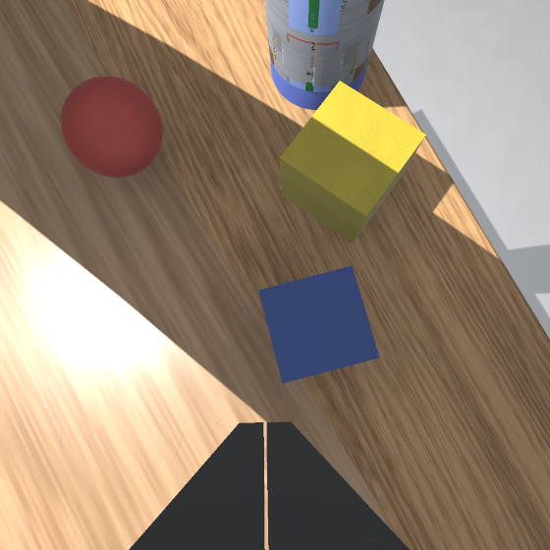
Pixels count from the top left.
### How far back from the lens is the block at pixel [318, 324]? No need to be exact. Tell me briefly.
0.16 m or so.

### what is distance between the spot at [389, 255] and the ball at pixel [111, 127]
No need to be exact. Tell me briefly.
Best guess: 0.13 m.

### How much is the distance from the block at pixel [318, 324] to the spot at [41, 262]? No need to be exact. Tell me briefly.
My estimate is 0.14 m.

